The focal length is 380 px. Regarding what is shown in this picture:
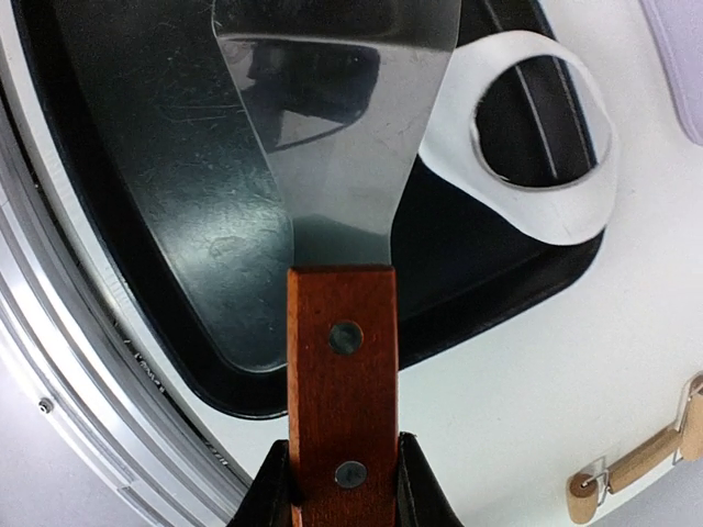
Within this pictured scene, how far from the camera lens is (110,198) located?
6.42 inches

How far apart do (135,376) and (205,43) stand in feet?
0.635

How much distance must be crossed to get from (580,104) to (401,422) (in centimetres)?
20.9

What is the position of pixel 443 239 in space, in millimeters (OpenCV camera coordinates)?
(51, -12, 189)

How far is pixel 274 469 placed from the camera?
0.225 feet

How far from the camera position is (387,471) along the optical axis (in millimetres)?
72

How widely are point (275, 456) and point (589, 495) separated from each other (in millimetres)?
313

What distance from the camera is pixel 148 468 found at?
215 mm

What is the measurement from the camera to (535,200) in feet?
0.582

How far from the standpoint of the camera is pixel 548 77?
0.156 m

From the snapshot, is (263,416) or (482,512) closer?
(263,416)

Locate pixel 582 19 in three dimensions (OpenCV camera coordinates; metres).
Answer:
(0.137, -0.141, 0.155)

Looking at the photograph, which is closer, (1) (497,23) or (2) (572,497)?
(1) (497,23)

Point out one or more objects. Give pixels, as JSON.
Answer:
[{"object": "steel scraper", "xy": [330, 132]}]

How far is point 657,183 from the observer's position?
18.4 centimetres

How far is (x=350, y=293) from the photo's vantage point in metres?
0.075

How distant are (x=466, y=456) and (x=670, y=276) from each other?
20.1 cm

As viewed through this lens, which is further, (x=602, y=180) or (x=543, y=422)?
(x=543, y=422)
